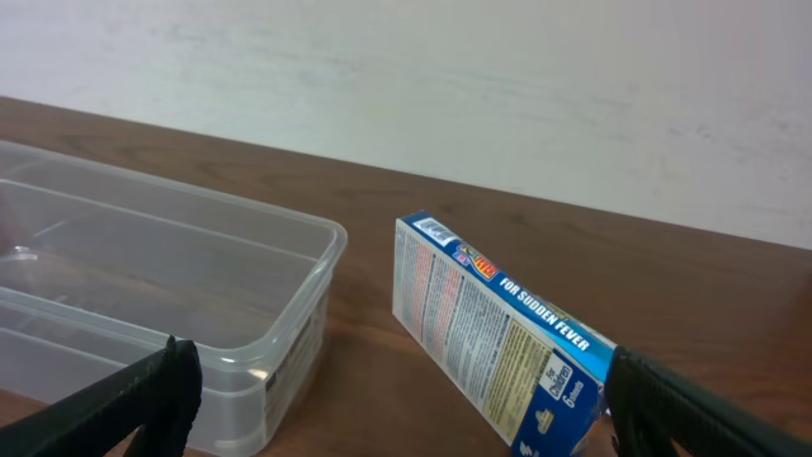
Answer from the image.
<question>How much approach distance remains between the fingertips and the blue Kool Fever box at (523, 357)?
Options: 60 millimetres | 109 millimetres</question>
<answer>109 millimetres</answer>
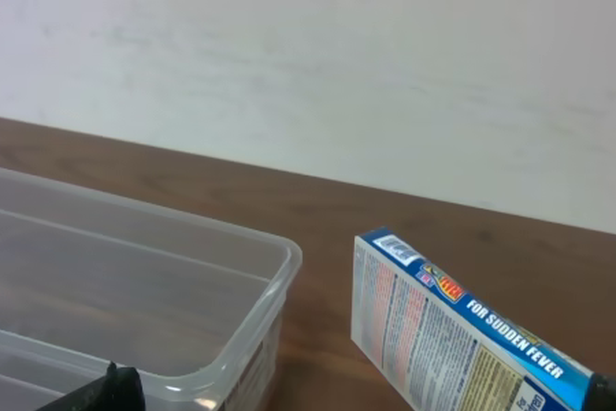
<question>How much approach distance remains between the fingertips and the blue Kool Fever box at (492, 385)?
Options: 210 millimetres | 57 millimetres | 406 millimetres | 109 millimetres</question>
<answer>109 millimetres</answer>
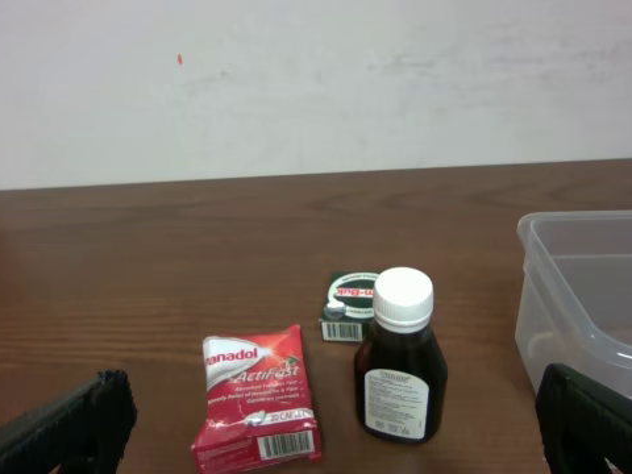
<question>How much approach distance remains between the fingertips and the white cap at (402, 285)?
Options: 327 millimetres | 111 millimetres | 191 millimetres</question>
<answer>111 millimetres</answer>
